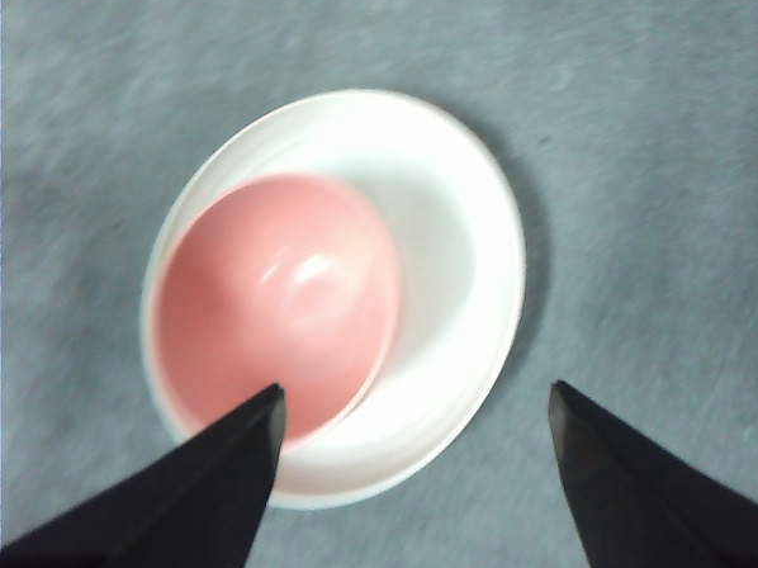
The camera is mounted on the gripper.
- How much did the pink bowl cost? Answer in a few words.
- Can't tell from the photo.
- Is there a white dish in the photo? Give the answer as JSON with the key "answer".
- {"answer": "yes"}
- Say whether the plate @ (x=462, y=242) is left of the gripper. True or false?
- false
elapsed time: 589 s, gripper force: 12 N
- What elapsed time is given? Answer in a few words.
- 589 s
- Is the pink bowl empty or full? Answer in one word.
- Empty
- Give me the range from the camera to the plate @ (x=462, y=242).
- 0.286 meters
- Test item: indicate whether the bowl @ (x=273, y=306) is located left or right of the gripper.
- left
